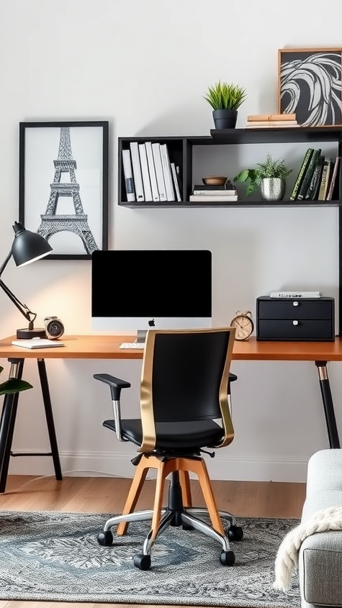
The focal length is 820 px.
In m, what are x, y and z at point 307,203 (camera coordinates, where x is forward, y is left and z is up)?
(3.75, -0.62, 0.46)

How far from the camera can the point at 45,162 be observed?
13.6ft

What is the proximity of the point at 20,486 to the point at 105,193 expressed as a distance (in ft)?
4.98

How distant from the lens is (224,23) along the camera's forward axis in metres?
4.02

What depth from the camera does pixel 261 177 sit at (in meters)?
3.89

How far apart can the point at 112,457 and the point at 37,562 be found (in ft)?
4.19

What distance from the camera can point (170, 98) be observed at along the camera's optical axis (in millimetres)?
4073

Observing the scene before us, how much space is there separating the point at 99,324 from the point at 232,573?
4.49 ft

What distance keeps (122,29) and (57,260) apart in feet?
3.92

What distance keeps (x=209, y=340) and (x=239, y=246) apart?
1257 millimetres

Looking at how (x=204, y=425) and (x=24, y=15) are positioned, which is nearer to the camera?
(x=204, y=425)

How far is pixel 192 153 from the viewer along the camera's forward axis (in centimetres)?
406

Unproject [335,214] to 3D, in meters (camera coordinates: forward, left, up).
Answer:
(4.01, -0.81, 0.44)

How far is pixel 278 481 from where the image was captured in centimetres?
410

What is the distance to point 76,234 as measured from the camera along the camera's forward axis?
413cm

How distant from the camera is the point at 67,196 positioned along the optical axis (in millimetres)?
4128

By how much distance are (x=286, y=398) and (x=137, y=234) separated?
1118 mm

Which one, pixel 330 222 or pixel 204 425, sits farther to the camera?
pixel 330 222

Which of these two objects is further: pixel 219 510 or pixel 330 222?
pixel 330 222

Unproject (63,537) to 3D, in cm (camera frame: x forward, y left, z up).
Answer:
(321, 43, -92)

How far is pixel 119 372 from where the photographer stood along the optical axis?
4222mm
